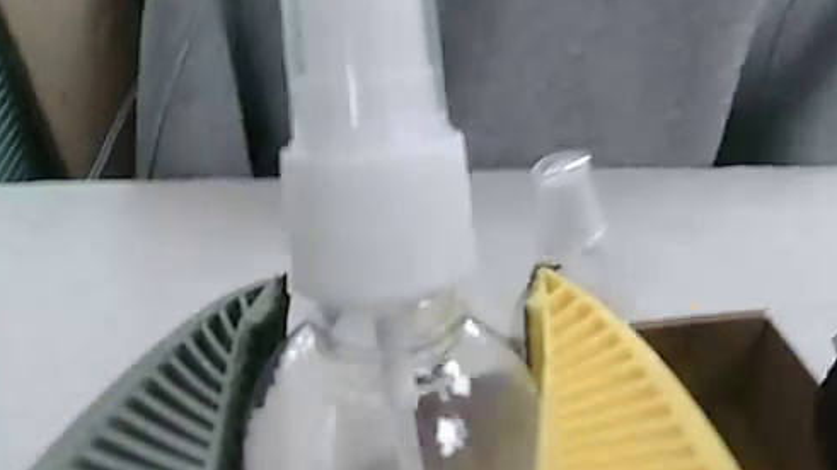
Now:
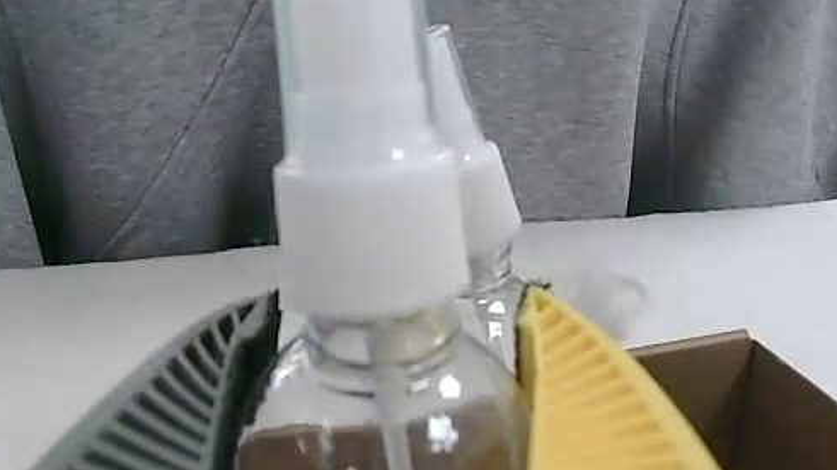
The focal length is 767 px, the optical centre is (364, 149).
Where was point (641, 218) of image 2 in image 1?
[724, 169]
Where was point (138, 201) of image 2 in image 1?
hidden
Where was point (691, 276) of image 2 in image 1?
[759, 226]
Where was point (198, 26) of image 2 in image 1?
out of view
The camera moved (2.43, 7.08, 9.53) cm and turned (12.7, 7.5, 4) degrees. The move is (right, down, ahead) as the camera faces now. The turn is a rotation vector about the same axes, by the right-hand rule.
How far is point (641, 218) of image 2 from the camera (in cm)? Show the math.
In image 1: (724, 169)
Lens distortion: small
With the camera's turn undone = (724, 169) rotated by (-12.7, -7.5, -4) degrees = (622, 316)
Shift in y = 316 - 218 = 98 px
Pixels from centre = 316 - 149 = 167 px
Depth = (focal length · move down - pixels from centre · move ahead) / shift = (767 · 7.08 - 167 · 9.53) / 98 = (5430.36 - 1591.51) / 98 = 3838.85 / 98 = 39.2 cm
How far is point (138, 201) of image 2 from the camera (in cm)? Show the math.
In image 1: hidden, so can't triangulate
Depth by eye ≈ 38.1 cm
